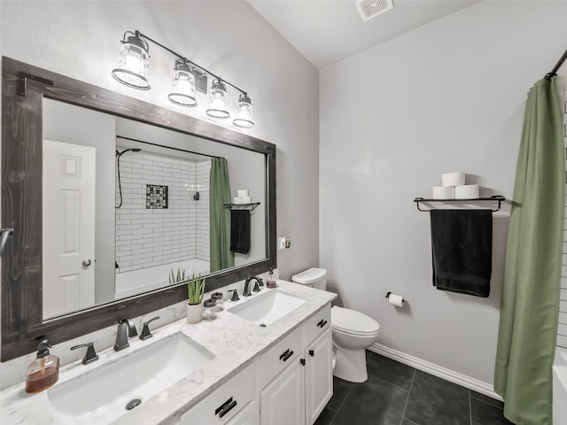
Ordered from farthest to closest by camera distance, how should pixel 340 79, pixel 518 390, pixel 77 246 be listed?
1. pixel 340 79
2. pixel 518 390
3. pixel 77 246

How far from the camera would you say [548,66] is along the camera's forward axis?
1511 millimetres

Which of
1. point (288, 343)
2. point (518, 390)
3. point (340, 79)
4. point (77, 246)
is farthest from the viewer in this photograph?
point (340, 79)

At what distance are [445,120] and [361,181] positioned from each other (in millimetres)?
804

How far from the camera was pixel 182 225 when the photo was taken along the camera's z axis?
4.47ft

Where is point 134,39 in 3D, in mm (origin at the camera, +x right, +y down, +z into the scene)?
(-641, -744, 998)

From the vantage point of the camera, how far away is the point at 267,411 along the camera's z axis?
3.45 feet

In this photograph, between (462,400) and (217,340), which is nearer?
(217,340)

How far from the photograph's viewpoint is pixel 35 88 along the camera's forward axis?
828 mm

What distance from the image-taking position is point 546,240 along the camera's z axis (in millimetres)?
1367

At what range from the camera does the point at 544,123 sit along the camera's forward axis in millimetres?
1365

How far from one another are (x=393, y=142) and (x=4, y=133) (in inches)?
92.5

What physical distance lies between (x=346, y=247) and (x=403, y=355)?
3.46ft

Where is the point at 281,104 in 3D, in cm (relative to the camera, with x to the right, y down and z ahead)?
(-2, -94, 201)

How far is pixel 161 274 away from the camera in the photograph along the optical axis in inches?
48.4

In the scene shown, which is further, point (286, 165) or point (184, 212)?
point (286, 165)

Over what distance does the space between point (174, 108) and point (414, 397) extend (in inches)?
98.5

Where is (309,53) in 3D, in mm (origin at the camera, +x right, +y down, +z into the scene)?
(256, -1557, 2275)

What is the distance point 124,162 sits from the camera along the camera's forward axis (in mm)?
1115

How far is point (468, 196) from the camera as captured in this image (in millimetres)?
1644

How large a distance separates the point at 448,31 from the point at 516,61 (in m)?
0.55

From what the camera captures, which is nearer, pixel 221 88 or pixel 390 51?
pixel 221 88

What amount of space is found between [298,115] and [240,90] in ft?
2.55
